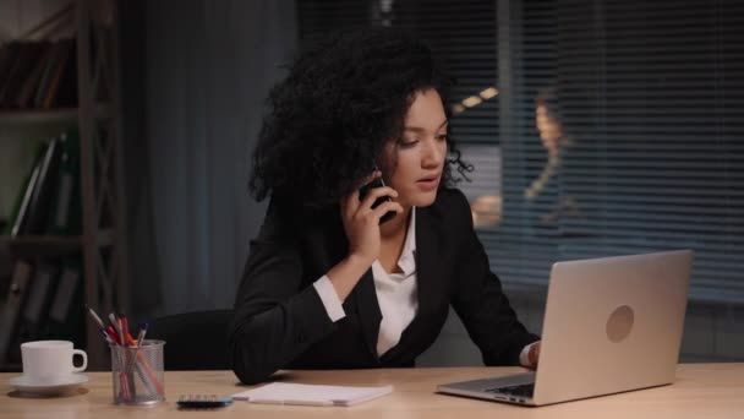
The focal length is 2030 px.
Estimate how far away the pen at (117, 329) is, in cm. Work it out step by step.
Edge pixels: (110, 312), (125, 344)
Physical span across the line of sight ~ 5.7 cm
Span in the image = sqrt((125 - 110)**2 + (344 - 312)**2) = 35 px
Distance = focal length * physical span / span in the image = 2030 * 5.7 / 35 = 330.6 cm
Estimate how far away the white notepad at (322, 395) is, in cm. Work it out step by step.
Edge pixels: (239, 392), (378, 397)
Physical span across the line of sight ~ 23.0 cm
Span in the image = sqrt((378 - 239)**2 + (397 - 392)**2) = 139 px
Distance = focal length * physical span / span in the image = 2030 * 23.0 / 139 = 335.9 cm
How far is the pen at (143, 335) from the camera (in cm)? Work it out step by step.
Edge pixels: (146, 322), (138, 347)
Physical span across the line of sight ~ 4.3 cm
Span in the image = sqrt((146 - 138)**2 + (347 - 322)**2) = 26 px
Distance = focal length * physical span / span in the image = 2030 * 4.3 / 26 = 335.7 cm
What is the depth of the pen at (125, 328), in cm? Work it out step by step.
Edge pixels: (121, 315), (127, 345)
Physical span across the line of sight ~ 4.9 cm
Span in the image = sqrt((127 - 121)**2 + (345 - 315)**2) = 31 px
Distance = focal length * physical span / span in the image = 2030 * 4.9 / 31 = 320.9 cm
